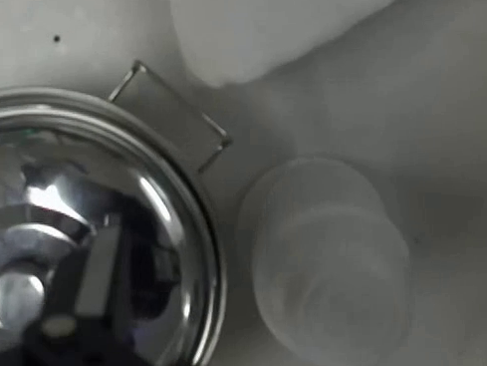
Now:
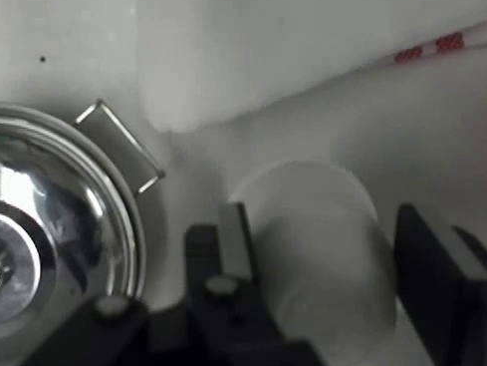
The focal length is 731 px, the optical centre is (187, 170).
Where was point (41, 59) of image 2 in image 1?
[54, 39]
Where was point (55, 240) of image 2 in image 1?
hidden
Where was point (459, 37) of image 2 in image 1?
out of view
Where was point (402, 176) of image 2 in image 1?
out of view
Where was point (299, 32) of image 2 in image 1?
out of view
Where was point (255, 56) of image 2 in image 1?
out of view
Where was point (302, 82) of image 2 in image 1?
out of view
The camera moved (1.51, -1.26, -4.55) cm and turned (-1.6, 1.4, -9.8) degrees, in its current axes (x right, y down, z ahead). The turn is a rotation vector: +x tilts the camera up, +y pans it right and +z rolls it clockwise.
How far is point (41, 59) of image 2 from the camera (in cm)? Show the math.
Same point in image 1: (54, 39)
Lens distortion: small
With the camera's turn undone = (54, 39) rotated by (1.6, -1.4, 9.8) degrees = (61, -5)
Parallax in y = -5 - 59 = -64 px
Pixels from centre = -5 - 170 = -175 px
Depth = (focal length × move down - pixels from centre × move ahead) / parallax = (731 × (-1.26) - (-175) × (-4.55)) / (-64) = (-921.06 - 796.25) / (-64) = -1717.31 / (-64) = 26.8 cm
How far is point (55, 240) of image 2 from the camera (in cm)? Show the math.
Same point in image 1: hidden, so can't triangulate
Estimated depth ≈ 23.3 cm
